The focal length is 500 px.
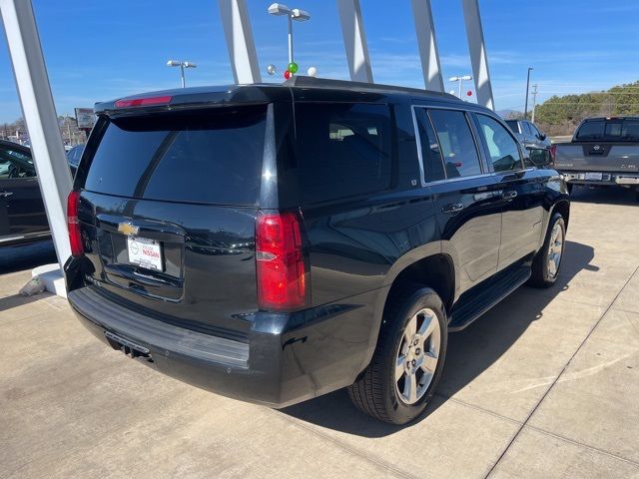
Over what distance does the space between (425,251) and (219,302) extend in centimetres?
122

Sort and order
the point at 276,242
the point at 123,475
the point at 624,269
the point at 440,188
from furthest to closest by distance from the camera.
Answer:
the point at 624,269, the point at 440,188, the point at 123,475, the point at 276,242

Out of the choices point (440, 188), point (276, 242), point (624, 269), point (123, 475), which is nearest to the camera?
point (276, 242)

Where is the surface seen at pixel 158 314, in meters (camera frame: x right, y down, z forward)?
(-0.83, 0.39, 2.54)

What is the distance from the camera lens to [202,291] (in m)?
2.29

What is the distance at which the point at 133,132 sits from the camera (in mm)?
2732

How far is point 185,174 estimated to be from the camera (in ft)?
7.78

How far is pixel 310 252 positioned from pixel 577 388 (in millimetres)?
2215

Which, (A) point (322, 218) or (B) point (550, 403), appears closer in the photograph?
(A) point (322, 218)

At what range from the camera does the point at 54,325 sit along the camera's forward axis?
4.41 m

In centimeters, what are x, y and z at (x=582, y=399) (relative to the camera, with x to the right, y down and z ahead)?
(164, 100, 309)

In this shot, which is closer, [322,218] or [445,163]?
[322,218]

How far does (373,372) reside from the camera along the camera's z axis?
2598 mm

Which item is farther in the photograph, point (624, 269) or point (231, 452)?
point (624, 269)

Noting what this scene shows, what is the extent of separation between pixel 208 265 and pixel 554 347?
287cm

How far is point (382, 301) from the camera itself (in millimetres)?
2486

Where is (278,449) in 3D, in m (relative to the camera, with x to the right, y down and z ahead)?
(-0.22, 1.13, 2.66)

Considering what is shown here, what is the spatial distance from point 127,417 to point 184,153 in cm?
167

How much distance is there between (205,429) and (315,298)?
1.25 meters

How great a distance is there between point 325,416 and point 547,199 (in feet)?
10.3

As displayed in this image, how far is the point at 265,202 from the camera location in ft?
6.86

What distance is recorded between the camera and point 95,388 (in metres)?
3.33

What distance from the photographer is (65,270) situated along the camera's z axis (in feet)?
10.2
